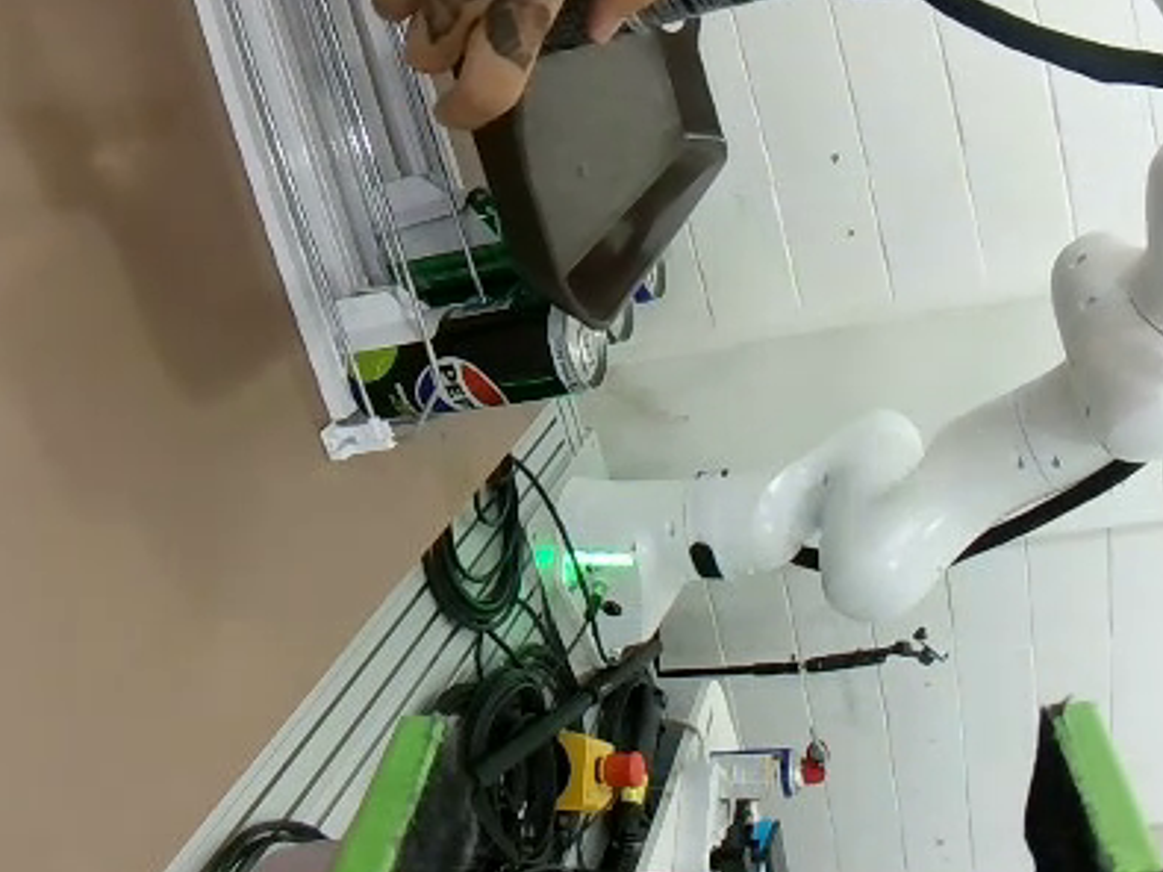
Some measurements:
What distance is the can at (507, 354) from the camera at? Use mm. 532
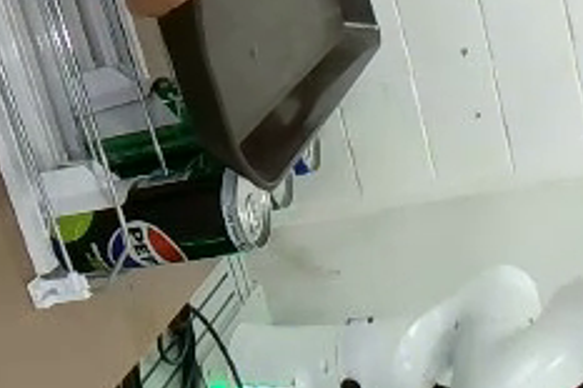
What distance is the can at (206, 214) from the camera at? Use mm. 527
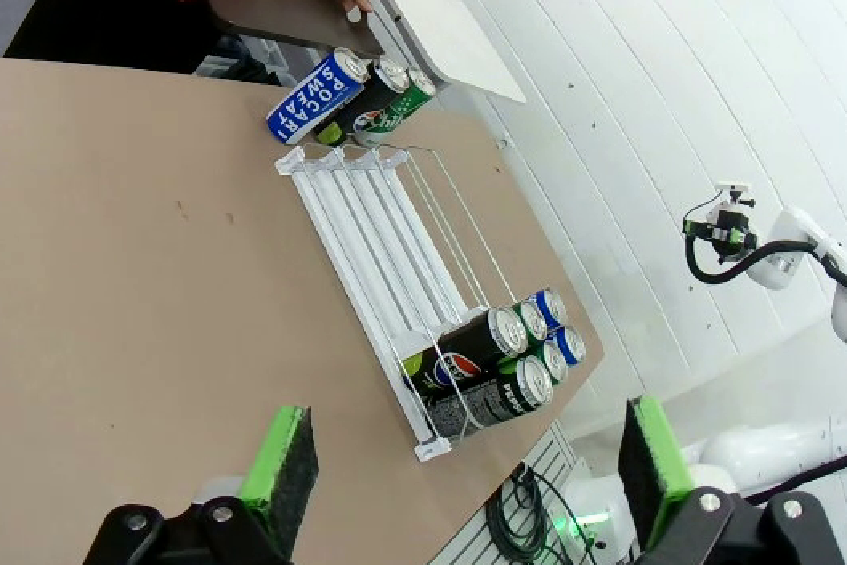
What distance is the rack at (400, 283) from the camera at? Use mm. 722
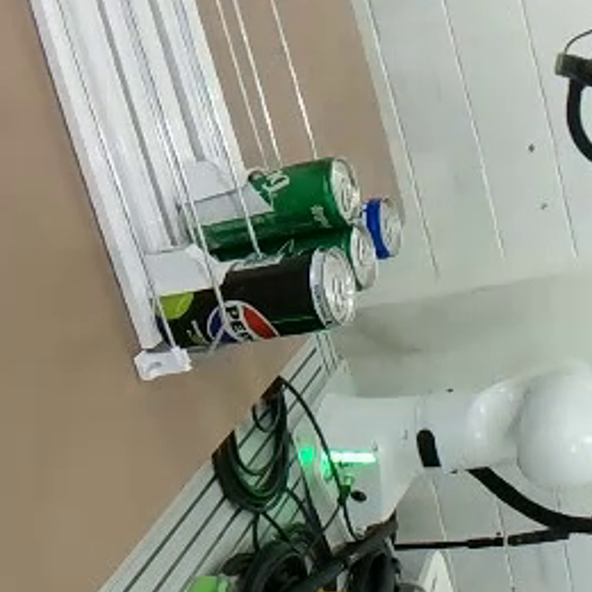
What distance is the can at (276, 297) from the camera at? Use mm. 533
